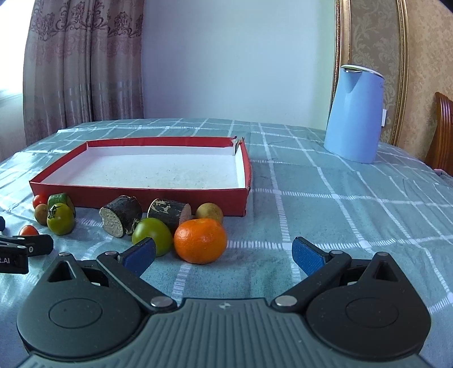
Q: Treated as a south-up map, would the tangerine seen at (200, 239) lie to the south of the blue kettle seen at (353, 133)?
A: no
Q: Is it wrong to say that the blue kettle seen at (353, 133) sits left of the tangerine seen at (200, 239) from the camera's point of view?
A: yes
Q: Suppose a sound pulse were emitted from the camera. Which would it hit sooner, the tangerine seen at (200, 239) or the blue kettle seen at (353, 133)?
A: the tangerine
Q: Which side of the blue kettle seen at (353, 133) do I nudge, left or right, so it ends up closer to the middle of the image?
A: right
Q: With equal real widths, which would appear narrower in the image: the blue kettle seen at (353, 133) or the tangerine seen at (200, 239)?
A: the blue kettle
